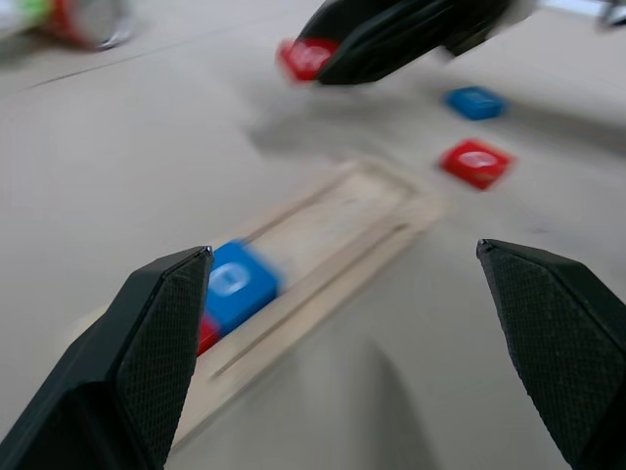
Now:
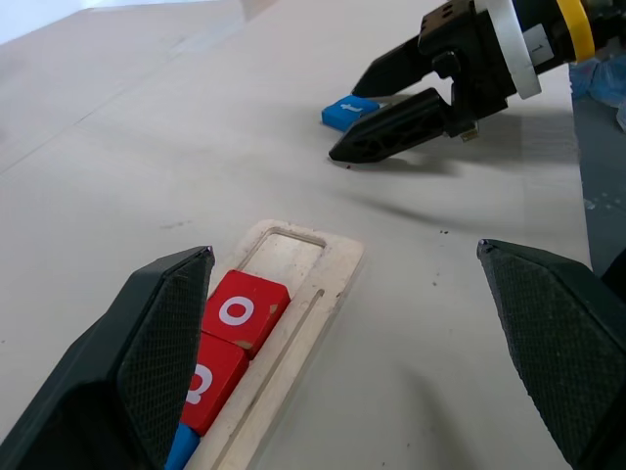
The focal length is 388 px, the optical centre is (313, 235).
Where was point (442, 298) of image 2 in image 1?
hidden
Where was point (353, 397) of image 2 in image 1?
[419, 330]
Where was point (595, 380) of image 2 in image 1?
on the gripper
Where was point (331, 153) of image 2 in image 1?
moved
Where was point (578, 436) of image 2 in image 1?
on the gripper
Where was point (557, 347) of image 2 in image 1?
on the gripper
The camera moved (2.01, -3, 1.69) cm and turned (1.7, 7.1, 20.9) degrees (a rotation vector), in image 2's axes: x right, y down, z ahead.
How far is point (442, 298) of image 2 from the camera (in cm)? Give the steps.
Same point in image 1: hidden, so can't triangulate
Estimated depth ~ 16.2 cm
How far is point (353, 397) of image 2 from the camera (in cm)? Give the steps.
Same point in image 1: (419, 330)
Lens distortion: small
Without the rotation = (419, 330) rotated by (-1.7, -7.1, -20.9) degrees = (398, 304)
Parallax in y = 304 - 397 = -93 px
Pixels from centre = 304 - 235 = 69 px
Depth = (focal length * move down - pixels from centre * move ahead) / parallax = (388 * (-3) - 69 * 1.69) / (-93) = (-1164 - 116.61) / (-93) = -1280.61 / (-93) = 13.8 cm
